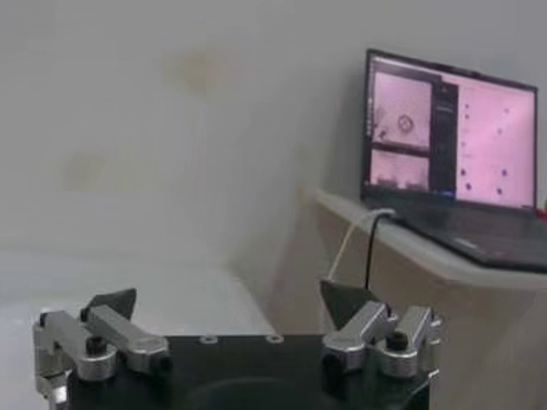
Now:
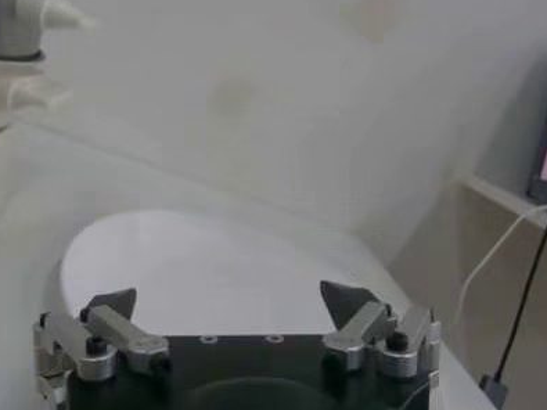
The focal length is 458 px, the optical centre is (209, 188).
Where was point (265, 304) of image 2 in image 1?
hidden
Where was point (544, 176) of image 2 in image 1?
[373, 180]
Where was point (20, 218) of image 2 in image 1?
out of view
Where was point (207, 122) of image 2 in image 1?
[60, 195]
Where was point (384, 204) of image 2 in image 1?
[250, 233]
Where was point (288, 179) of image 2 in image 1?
[154, 230]
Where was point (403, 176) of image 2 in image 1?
[261, 204]
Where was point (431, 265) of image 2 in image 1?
[308, 278]
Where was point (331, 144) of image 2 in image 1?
[186, 189]
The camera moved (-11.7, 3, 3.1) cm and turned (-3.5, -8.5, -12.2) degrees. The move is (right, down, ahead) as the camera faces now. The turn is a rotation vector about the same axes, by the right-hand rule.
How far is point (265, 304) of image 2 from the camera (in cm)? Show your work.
Match in image 1: hidden, so can't triangulate
Depth by eye ≈ 42.4 cm
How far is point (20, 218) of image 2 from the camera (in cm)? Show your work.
Match in image 1: out of view, so can't triangulate
Depth by eye ≈ 42.6 cm
